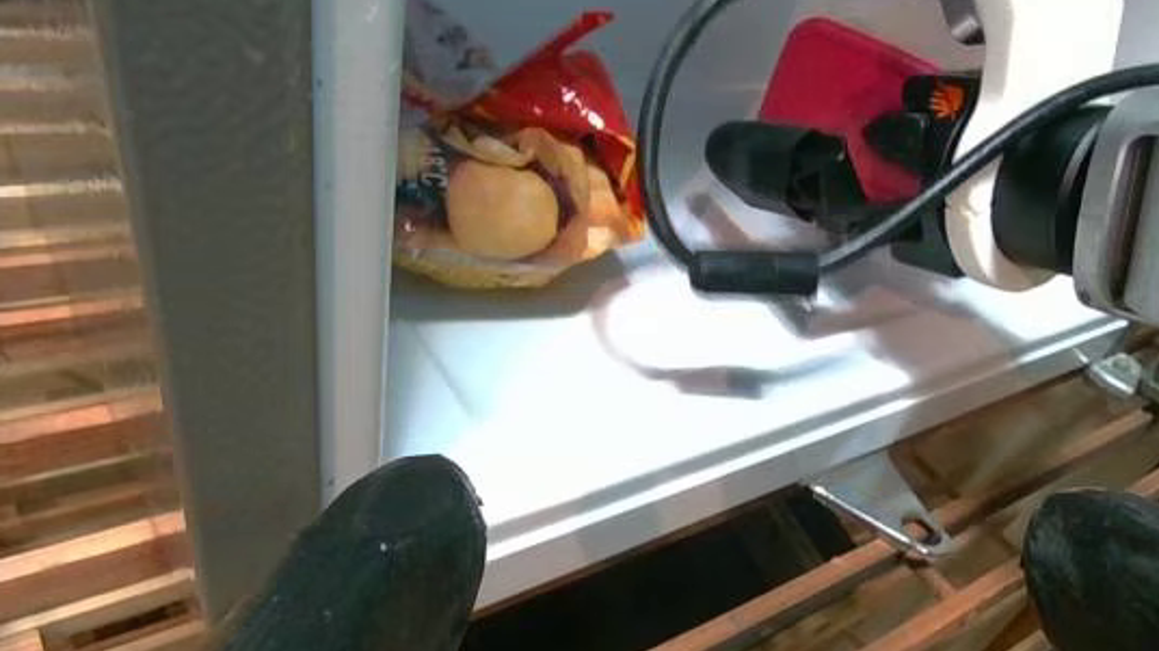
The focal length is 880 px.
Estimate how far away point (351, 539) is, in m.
0.07
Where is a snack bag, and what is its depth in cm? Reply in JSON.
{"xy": [515, 189], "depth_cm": 22.8}
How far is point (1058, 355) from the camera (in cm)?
37.9
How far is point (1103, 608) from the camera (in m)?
0.08
